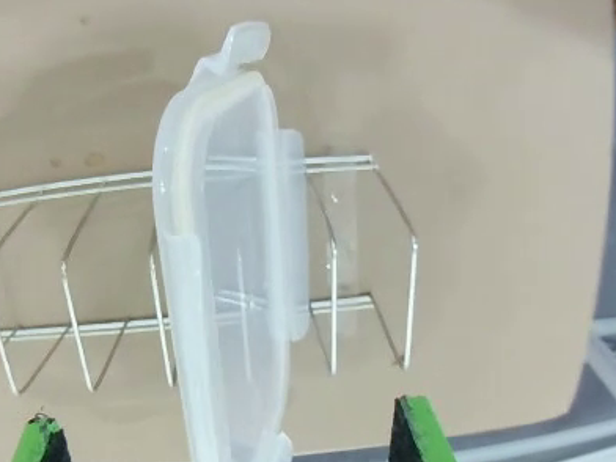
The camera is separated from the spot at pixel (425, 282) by 13.5 in.
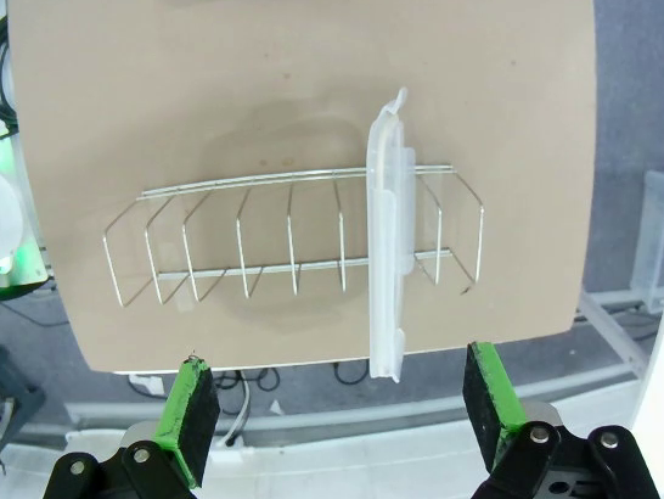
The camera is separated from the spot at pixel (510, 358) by 61.9 in.
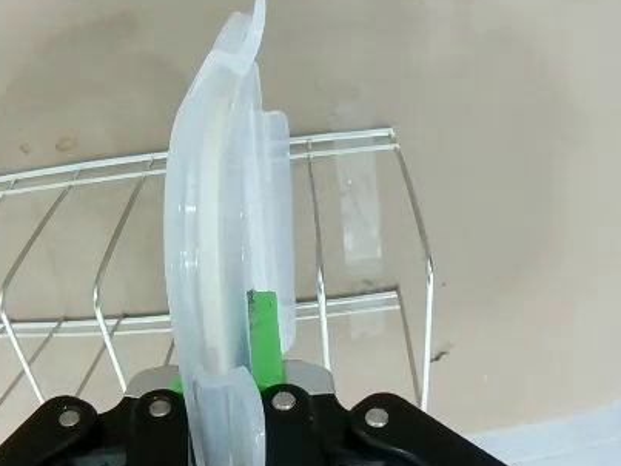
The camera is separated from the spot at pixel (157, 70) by 9.2 in.
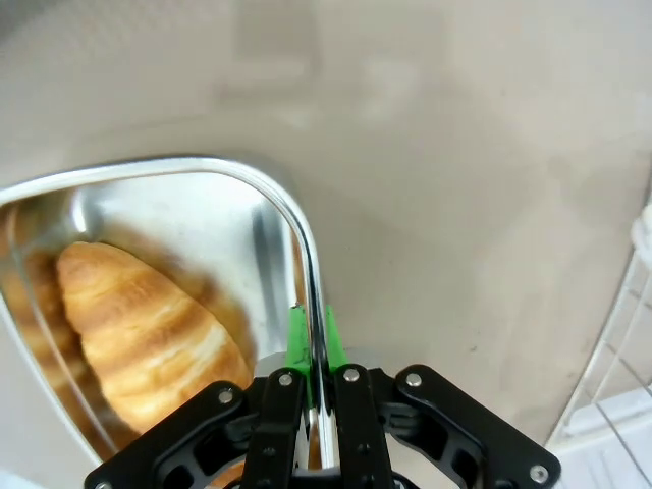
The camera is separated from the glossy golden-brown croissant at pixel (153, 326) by 5.5 in.
